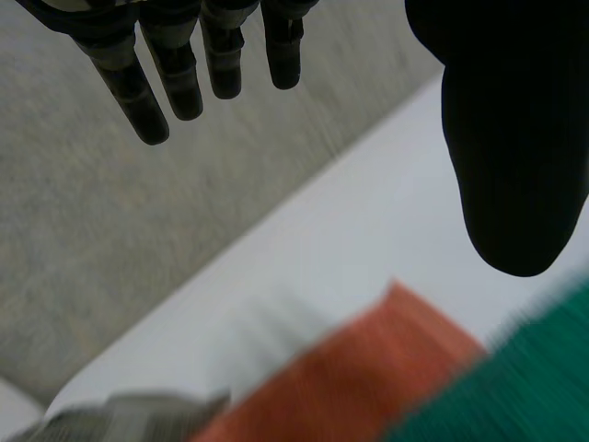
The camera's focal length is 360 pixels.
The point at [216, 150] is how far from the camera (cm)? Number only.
53.3

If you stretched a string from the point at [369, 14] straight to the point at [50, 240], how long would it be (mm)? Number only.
601

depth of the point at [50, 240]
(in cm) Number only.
45.5

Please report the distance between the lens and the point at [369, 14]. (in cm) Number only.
61.3

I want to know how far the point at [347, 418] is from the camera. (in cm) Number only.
21.3

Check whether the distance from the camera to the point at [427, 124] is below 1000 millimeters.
yes

